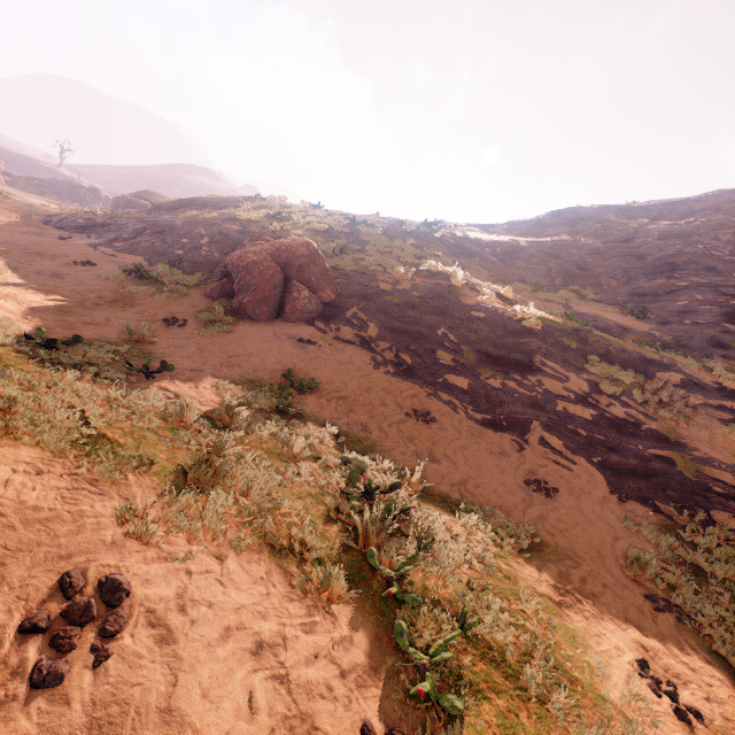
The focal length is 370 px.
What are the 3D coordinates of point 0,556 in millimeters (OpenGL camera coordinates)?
(-2399, -1235, -2402)

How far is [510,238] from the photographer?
27.0m

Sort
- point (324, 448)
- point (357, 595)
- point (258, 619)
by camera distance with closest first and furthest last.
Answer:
point (258, 619) → point (357, 595) → point (324, 448)

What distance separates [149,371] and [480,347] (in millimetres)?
8777

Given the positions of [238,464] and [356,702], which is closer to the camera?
[356,702]

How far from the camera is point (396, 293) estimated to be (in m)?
13.5

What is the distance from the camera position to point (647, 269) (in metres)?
20.8

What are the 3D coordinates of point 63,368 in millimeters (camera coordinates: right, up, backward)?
(-4301, -8, -5203)

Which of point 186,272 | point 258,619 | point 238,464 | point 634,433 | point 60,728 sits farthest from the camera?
point 186,272

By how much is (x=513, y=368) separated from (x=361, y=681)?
9.37 meters

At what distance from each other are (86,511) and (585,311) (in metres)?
17.4

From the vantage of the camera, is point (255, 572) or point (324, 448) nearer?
point (255, 572)

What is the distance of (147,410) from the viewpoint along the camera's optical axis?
5.05 metres

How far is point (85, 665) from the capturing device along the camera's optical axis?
206 centimetres

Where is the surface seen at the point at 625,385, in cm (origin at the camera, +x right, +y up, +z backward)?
(733, -51, -1045)

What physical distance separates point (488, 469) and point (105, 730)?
644 centimetres

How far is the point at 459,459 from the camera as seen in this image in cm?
713

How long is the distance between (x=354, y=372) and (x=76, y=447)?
6.33m

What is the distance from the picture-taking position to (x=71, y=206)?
48.3 metres

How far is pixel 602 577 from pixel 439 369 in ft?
19.9

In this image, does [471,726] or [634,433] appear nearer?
[471,726]

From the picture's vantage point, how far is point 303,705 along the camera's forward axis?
93.3 inches

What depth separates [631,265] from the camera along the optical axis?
21391mm
